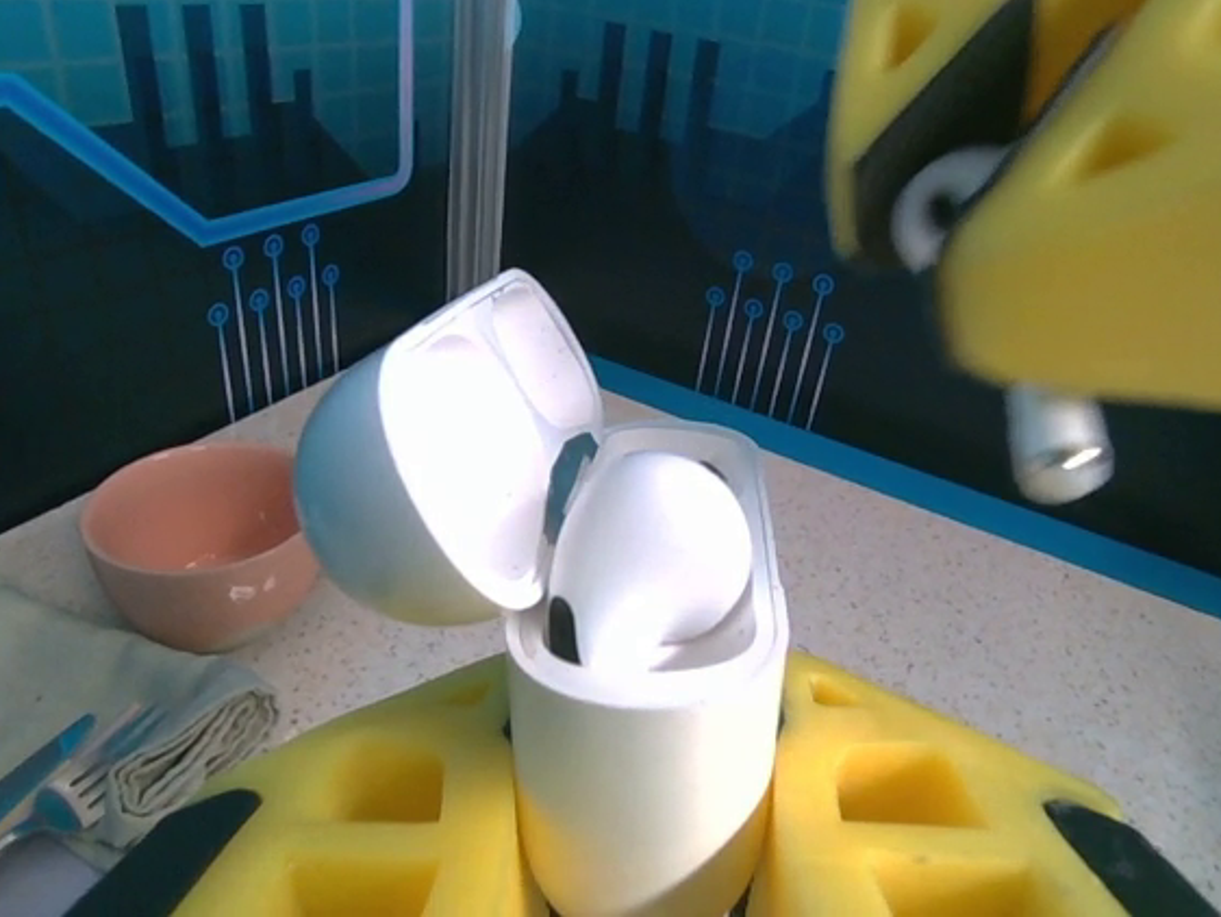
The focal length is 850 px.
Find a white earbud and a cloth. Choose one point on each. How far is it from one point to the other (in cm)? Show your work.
White earbud: pixel (652, 553), depth ~ 6.7 cm
Cloth: pixel (24, 666), depth ~ 40.1 cm
Gap in the image plane ~ 31.7 cm
Depth gap = 40.1 - 6.7 = 33.4 cm
Straight-line distance = sqrt(gap in the image plane**2 + depth gap**2) = sqrt(31.7**2 + 33.4**2) = 46.0 cm
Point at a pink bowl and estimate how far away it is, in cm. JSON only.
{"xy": [194, 553], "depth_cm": 48.8}
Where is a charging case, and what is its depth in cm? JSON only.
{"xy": [442, 483], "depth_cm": 6.5}
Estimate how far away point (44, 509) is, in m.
0.542
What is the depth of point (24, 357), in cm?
50.1
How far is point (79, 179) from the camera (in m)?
0.497
